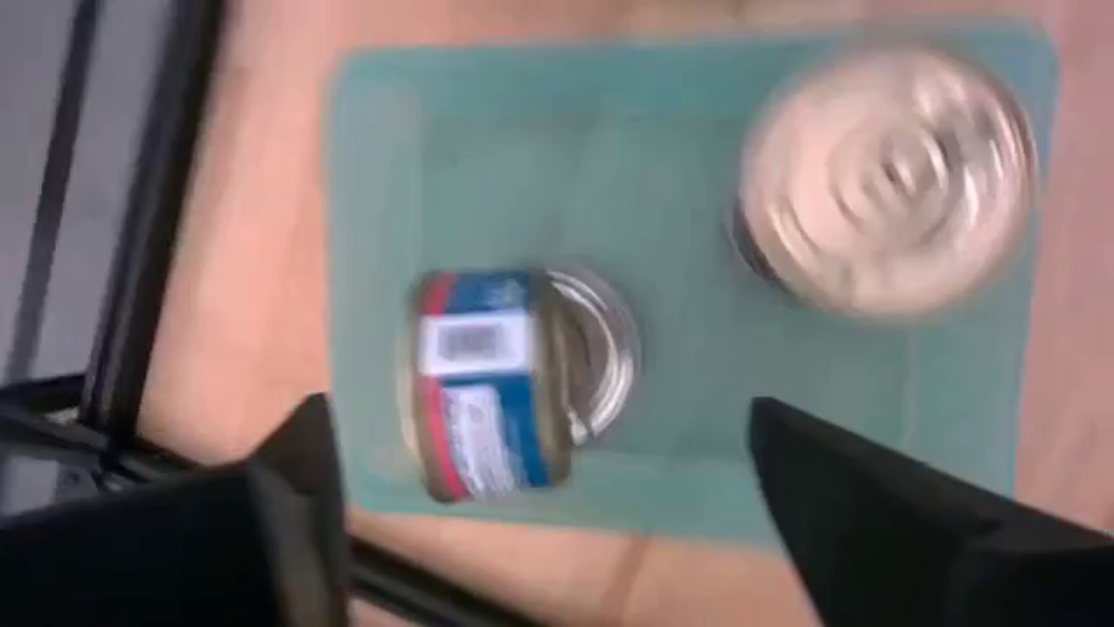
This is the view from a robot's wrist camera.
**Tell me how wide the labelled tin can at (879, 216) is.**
approx. 9.4 centimetres

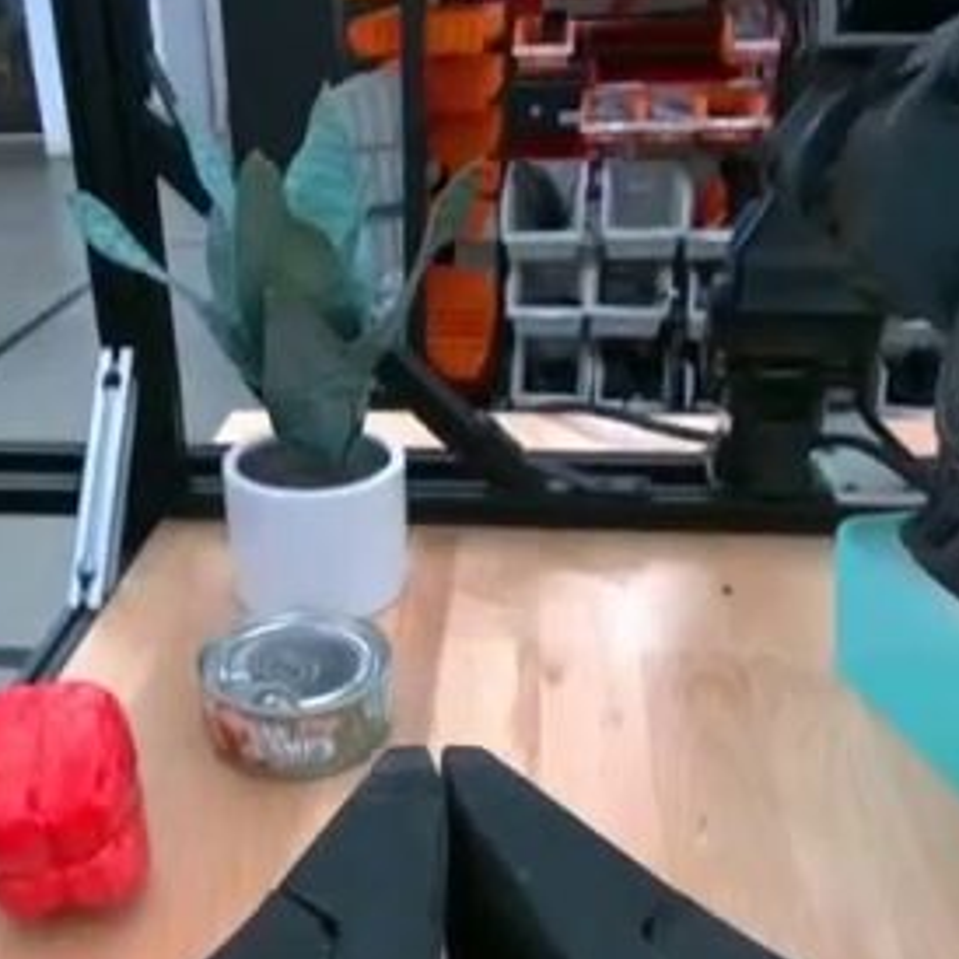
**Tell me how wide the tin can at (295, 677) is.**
approx. 7.7 centimetres

